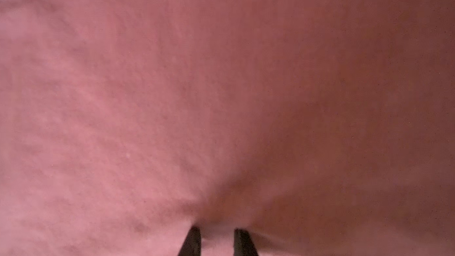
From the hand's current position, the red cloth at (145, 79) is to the left.
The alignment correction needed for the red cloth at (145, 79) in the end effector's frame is 24 millimetres to the left and 63 millimetres up.
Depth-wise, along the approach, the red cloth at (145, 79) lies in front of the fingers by 14 millimetres.
